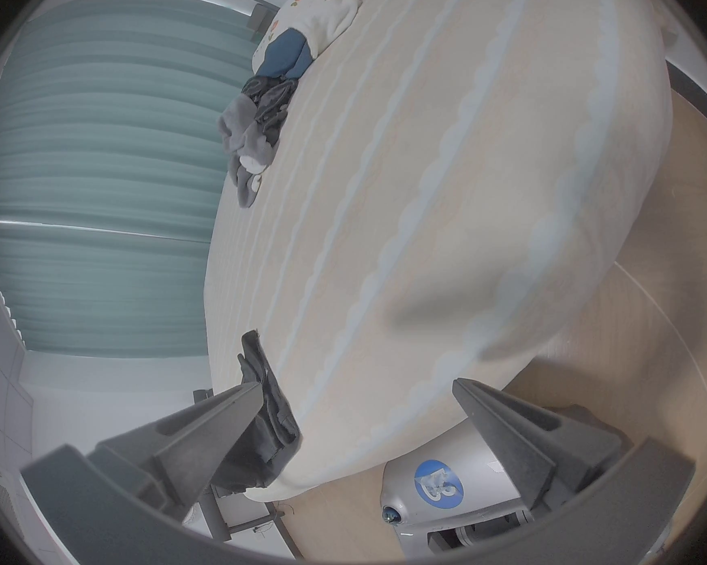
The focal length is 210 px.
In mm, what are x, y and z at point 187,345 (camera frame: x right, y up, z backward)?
(-1967, -743, -2037)

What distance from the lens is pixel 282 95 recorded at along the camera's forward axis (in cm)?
32.9

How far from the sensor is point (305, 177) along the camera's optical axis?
0.813 feet

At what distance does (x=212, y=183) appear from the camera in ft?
4.159

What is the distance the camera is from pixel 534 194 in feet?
0.251

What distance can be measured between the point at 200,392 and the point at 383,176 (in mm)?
2869

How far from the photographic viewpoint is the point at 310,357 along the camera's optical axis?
21.4 cm

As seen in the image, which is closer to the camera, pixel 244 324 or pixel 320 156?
pixel 320 156

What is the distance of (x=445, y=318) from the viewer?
4.37 inches

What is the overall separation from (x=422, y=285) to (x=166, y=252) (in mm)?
2008

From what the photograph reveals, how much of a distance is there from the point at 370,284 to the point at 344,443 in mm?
153

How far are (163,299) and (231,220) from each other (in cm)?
170.2

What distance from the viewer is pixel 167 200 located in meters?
1.141

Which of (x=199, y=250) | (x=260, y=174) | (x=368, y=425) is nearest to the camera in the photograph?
(x=368, y=425)

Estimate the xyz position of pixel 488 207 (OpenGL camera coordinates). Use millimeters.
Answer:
(70, 39, -94)

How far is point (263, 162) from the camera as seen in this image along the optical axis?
35.6 cm

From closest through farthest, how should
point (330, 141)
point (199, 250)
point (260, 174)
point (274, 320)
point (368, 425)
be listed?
point (368, 425)
point (330, 141)
point (274, 320)
point (260, 174)
point (199, 250)

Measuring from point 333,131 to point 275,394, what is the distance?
355mm

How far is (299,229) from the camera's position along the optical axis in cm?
24.7

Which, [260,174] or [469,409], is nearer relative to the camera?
[469,409]

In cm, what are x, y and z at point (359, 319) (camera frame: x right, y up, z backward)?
(0.4, -2.9, -16.2)

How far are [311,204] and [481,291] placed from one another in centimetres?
19.7
